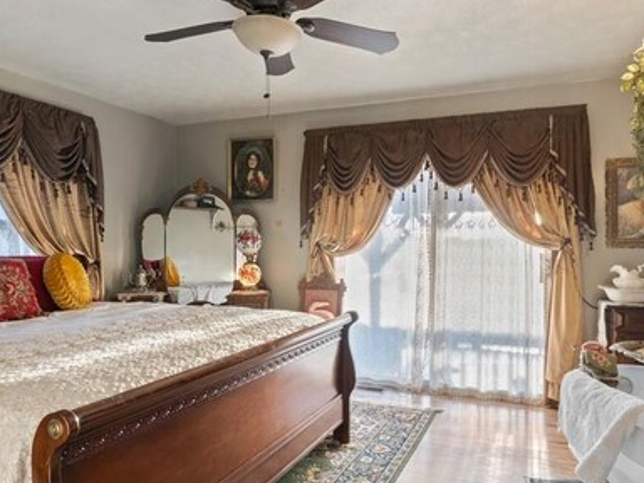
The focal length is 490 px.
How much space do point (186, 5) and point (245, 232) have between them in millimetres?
2459

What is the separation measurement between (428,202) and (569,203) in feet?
3.79

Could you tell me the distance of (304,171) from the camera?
4758mm

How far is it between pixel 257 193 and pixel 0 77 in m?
2.24

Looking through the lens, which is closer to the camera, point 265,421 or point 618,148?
point 265,421

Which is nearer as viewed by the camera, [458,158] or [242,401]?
[242,401]

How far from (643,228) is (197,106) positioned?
13.2 ft

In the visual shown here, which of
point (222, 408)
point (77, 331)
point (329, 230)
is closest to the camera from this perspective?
point (222, 408)

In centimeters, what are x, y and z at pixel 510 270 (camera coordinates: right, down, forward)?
(161, 25, 410)

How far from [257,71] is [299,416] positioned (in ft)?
8.43

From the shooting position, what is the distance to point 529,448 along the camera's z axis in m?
3.11

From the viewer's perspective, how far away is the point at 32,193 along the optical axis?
395cm

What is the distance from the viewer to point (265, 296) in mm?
4822

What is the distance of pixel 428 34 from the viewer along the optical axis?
3051mm

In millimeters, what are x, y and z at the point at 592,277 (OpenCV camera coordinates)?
(2166, 290, 3815)

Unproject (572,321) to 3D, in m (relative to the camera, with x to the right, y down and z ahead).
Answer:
(1.99, 0.63, 3.78)

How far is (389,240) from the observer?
14.9 ft

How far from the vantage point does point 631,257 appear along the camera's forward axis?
3695 millimetres

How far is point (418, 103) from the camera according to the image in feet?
14.4

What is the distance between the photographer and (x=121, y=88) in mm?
4297

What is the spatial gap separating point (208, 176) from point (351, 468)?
345 centimetres

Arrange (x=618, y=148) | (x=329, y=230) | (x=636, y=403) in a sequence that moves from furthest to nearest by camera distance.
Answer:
1. (x=329, y=230)
2. (x=618, y=148)
3. (x=636, y=403)

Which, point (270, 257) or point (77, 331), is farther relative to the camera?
point (270, 257)
